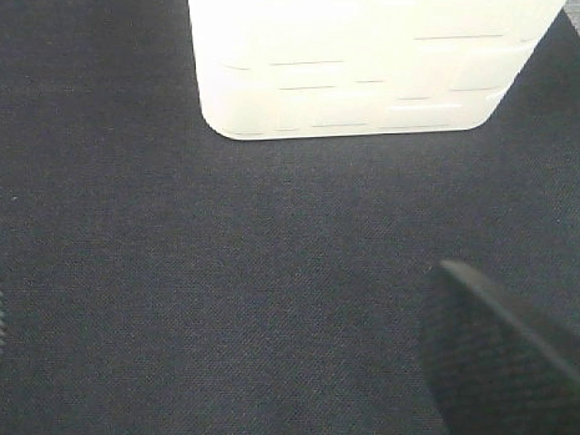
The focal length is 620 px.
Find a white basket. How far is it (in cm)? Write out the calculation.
Location: (386, 15)
Edges: (189, 11), (548, 24)
Span in the image = √((548 − 189)² + (24 − 11)²) = 359 px
Real span ≈ 20.8 cm
Depth = focal length × real span / span in the image = 620 × 20.8 / 359 = 35.9 cm
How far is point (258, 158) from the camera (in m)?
0.437
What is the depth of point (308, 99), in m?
0.409
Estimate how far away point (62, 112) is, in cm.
46.5
